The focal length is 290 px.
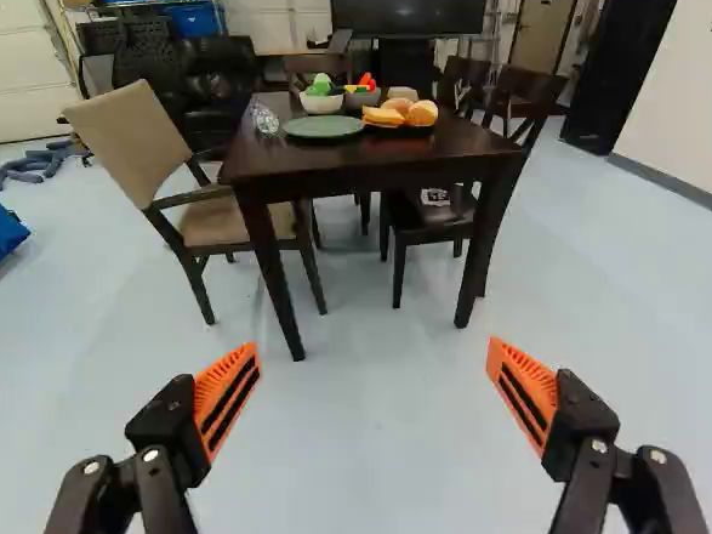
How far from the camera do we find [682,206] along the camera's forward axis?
6.524 feet

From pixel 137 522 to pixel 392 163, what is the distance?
3.613 feet

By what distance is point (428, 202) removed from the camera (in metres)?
1.187

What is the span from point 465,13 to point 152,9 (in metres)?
3.087

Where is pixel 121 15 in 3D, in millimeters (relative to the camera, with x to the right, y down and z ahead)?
(-2270, -2443, 3026)

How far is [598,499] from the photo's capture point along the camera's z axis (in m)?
0.078

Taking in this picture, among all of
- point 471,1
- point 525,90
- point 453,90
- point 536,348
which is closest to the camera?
point 525,90

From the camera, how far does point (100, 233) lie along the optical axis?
1.885 m

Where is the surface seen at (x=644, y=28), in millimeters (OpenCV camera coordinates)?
(2390, -1990, 2242)

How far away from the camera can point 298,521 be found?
693mm

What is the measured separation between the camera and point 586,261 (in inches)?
59.13

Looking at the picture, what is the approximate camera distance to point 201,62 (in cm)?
303.5

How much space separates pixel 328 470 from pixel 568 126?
4.101 meters

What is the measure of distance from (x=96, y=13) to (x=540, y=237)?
4.572m

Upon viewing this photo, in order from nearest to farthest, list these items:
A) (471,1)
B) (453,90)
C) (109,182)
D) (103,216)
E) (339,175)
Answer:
(339,175)
(453,90)
(103,216)
(109,182)
(471,1)

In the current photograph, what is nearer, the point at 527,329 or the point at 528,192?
the point at 527,329

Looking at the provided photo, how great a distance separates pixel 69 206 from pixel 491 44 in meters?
5.548

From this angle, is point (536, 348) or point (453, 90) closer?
point (536, 348)

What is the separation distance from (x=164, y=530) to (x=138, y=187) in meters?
1.038

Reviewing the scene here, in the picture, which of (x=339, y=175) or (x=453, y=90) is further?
(x=453, y=90)

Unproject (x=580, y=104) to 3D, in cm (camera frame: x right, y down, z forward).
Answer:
(240.4, -174.1, 300.9)

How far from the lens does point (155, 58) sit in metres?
3.177

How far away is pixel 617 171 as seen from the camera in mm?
2561
